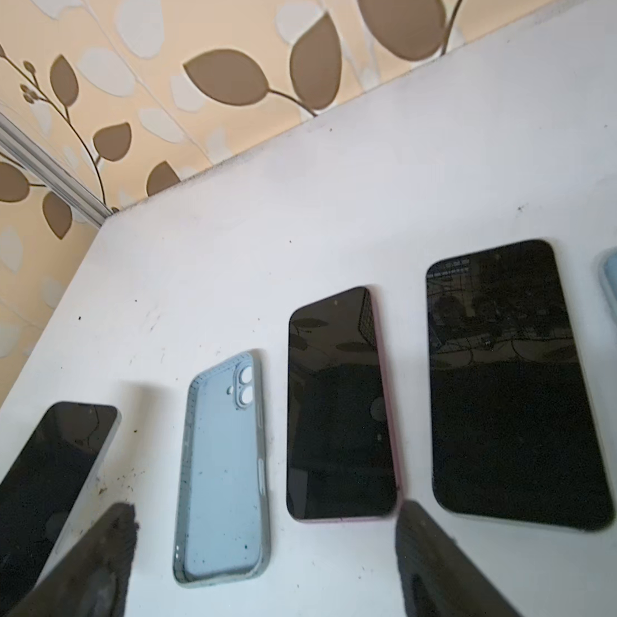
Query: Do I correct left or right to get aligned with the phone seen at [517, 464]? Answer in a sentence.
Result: To grasp the phone seen at [517, 464], the jaws have to slide right.
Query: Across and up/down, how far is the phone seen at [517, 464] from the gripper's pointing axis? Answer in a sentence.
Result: The sideways and vertical offset from the gripper's axis to the phone seen at [517, 464] is 12.2 cm to the right and 5.3 cm down.
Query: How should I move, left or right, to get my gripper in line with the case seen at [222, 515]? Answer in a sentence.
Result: From the hand's current position, the case seen at [222, 515] is to the left.
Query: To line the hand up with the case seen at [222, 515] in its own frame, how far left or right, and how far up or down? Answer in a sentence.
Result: In the gripper frame, pointing the fingers straight at the case seen at [222, 515] calls for a shift of 2.6 cm to the left and 15.0 cm down.
